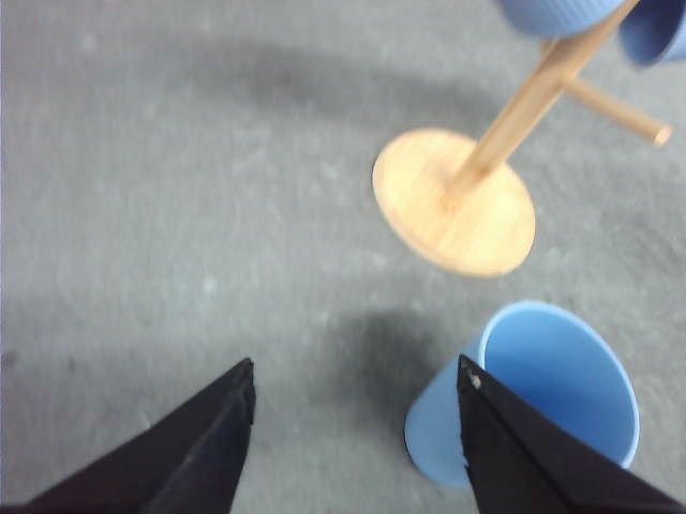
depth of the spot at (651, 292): 18.0 inches
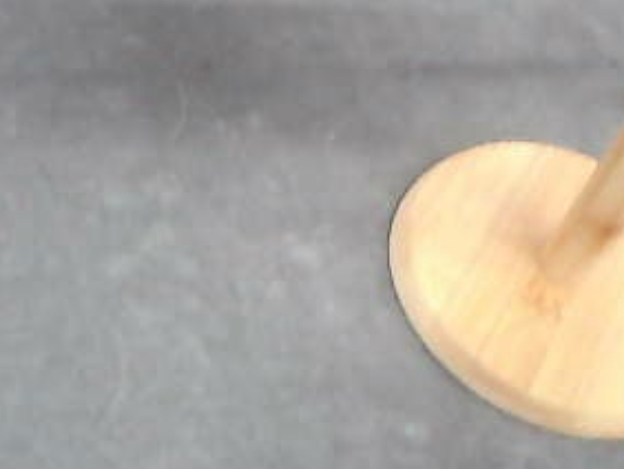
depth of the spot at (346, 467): 14.1 inches
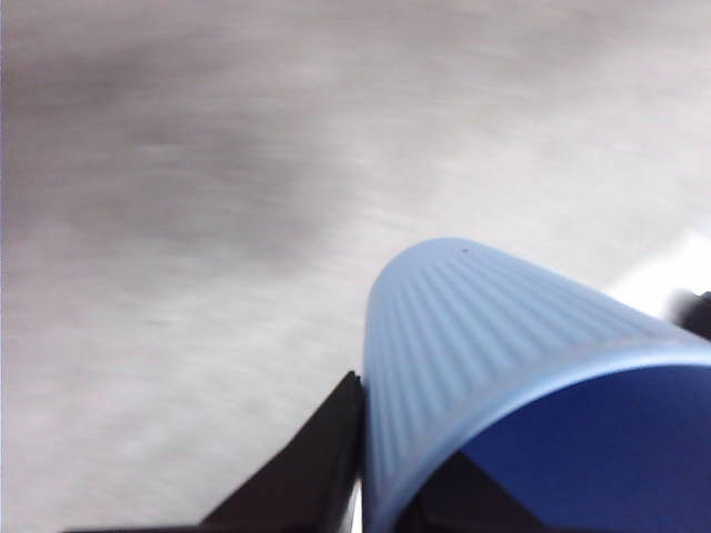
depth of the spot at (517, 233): 13.0 inches
